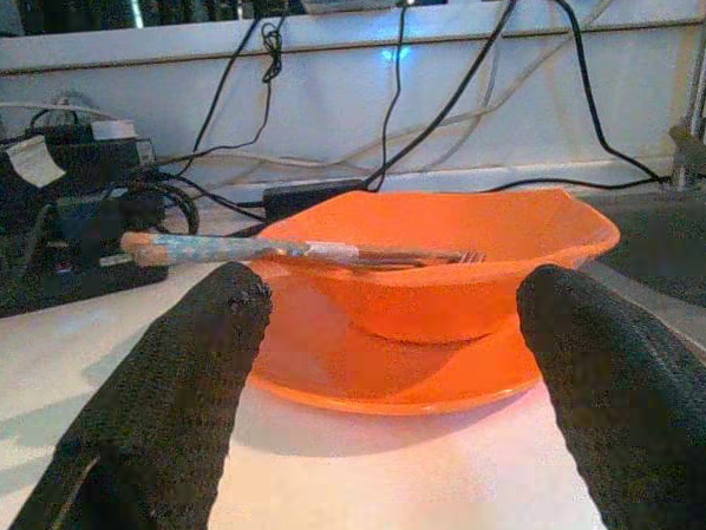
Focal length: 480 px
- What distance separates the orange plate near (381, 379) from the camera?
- 226 millimetres
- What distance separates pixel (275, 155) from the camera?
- 622 millimetres
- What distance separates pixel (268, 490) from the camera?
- 174 millimetres
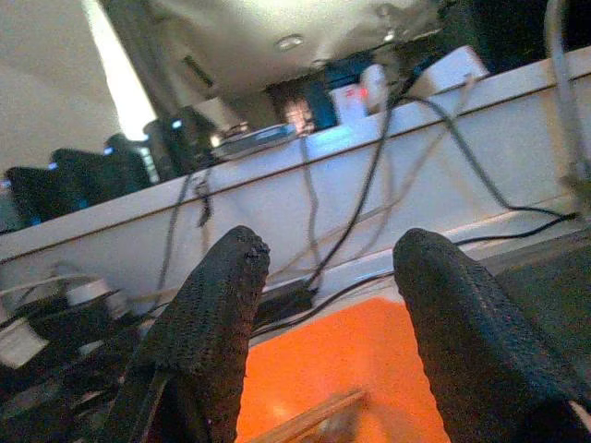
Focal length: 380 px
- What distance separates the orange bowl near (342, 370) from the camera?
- 267 millimetres
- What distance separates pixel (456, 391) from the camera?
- 72 millimetres
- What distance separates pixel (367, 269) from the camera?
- 555 millimetres
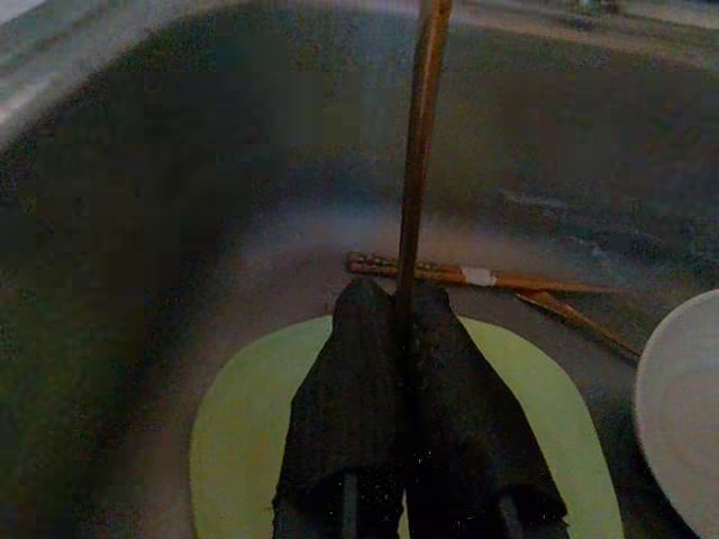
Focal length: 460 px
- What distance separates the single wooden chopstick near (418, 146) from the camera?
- 73 millimetres
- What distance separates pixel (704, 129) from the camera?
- 274 millimetres
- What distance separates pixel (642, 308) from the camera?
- 338 millimetres
